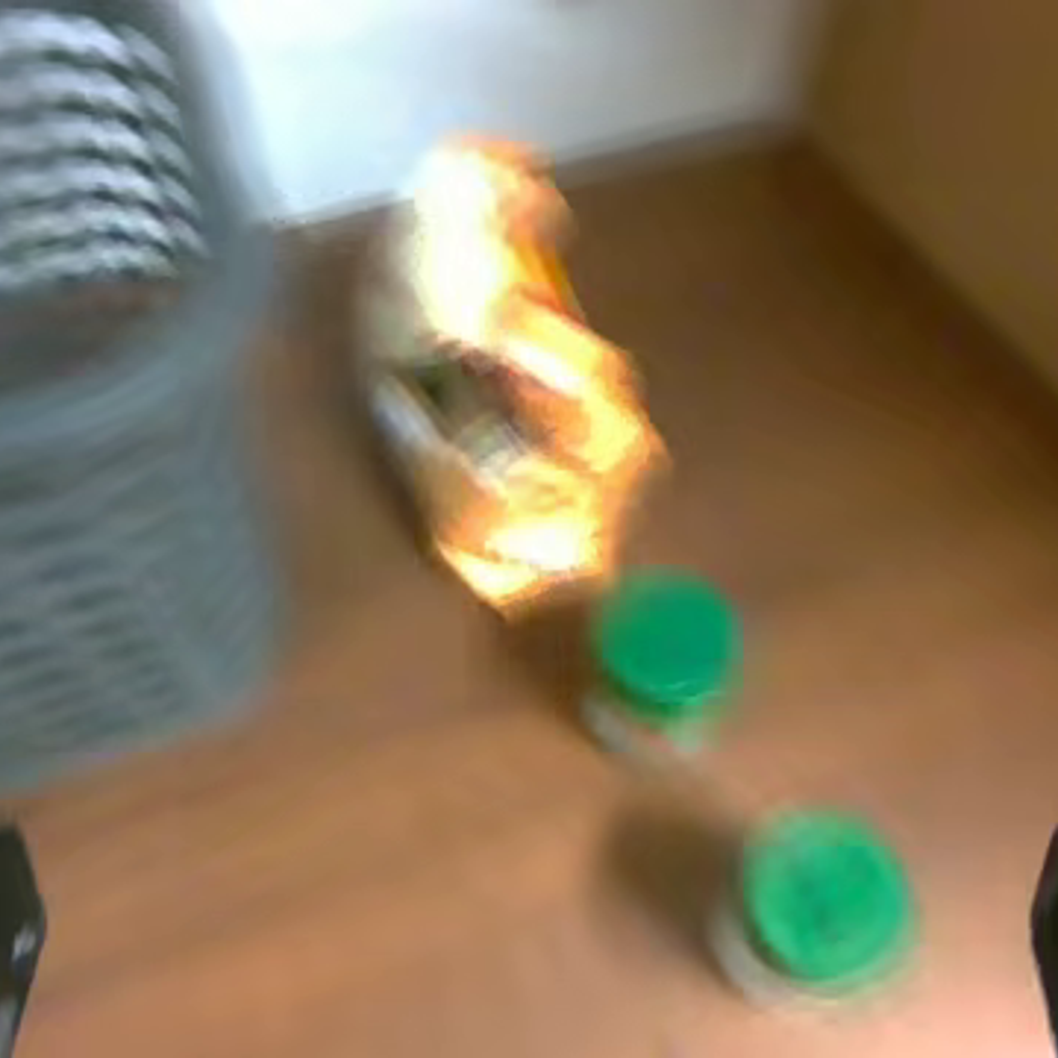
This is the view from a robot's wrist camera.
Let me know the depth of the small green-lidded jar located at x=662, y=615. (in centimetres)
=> 43.8cm
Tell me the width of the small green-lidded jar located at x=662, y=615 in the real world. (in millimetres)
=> 64mm
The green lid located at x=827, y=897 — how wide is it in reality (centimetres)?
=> 6.7cm
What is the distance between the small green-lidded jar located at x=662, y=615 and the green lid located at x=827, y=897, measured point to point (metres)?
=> 0.136m
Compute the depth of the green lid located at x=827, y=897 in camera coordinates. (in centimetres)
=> 37.1cm
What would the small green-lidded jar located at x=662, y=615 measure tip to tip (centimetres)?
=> 9.5cm
